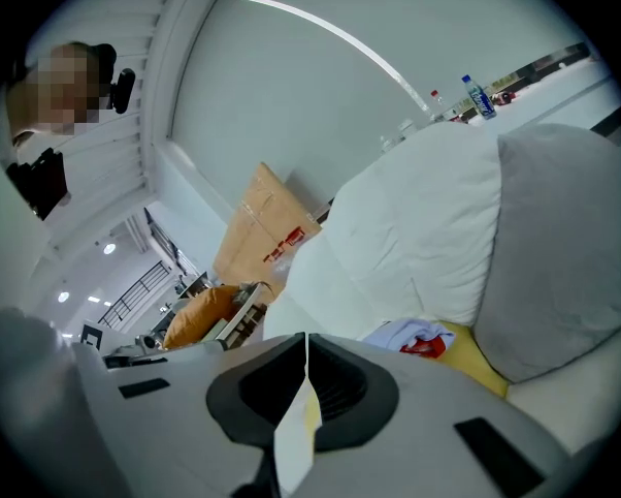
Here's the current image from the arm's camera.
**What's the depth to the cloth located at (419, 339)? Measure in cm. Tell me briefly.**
22.6 cm.

